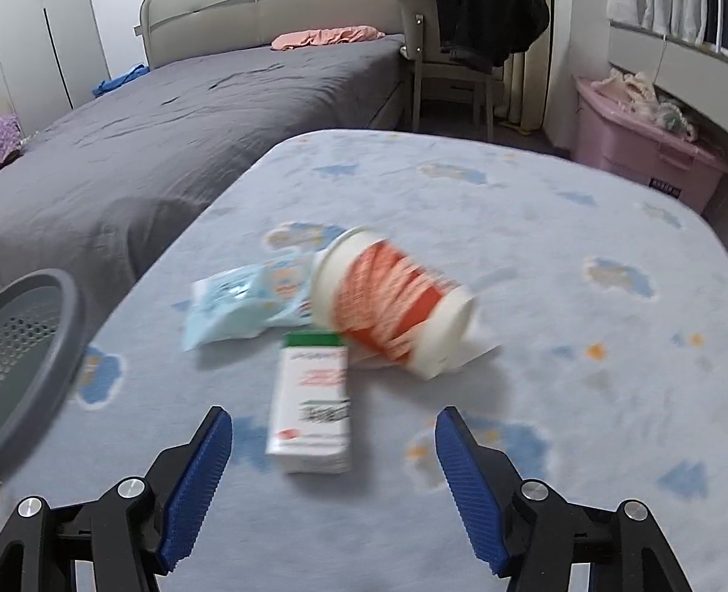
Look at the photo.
> Tell me how much more distant pixel <103, 179> is than pixel <481, 281>. Report lengths in millimetres.
About 143 mm.
> Given pixel <258, 421> and pixel <373, 119>, return the one closer to the camera.
It's pixel <258, 421>.
> Distance to pixel <597, 425> exceeds distance to pixel <141, 525> by how much? Report lengths in millimetres.
Pixel <597, 425> is farther by 136 mm.
> Less than 400 mm from the camera: is that where pixel <162, 351> is? Answer yes or no.
yes
